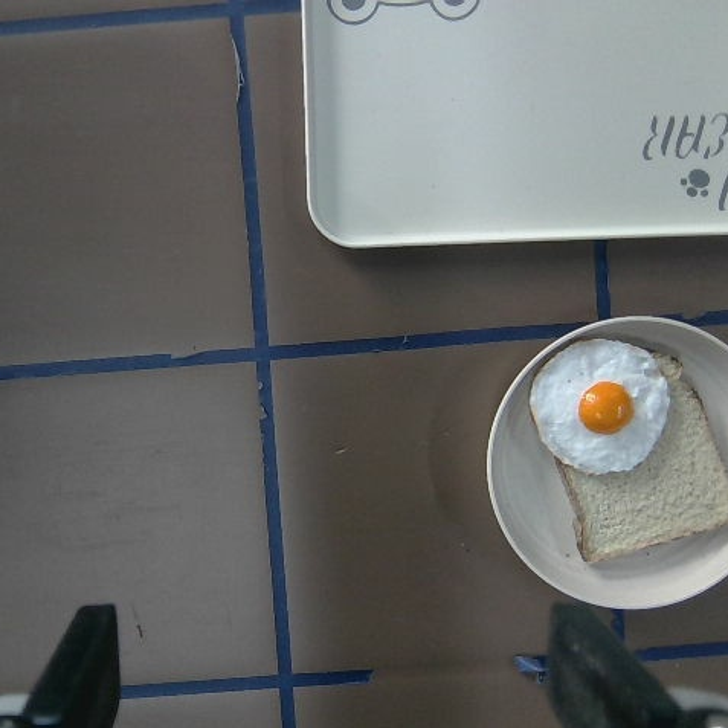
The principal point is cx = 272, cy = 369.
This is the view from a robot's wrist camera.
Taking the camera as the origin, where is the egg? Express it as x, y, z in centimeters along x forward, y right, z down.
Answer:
(46.1, 21.3, 1.8)
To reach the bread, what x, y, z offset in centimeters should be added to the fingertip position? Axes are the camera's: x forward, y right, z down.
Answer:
(31.8, 26.1, 2.8)
